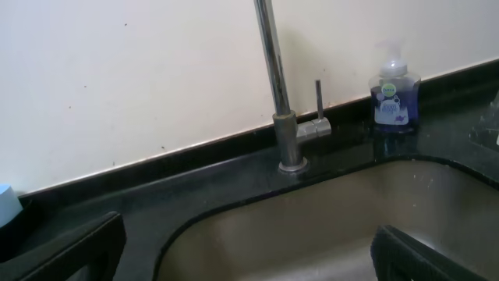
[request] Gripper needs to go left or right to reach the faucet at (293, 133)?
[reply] right
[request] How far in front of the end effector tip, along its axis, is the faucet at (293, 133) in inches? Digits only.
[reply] 12.2
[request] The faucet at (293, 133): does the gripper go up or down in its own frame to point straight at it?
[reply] down
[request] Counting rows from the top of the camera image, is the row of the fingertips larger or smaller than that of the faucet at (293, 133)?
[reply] larger
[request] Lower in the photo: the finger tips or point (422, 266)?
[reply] point (422, 266)
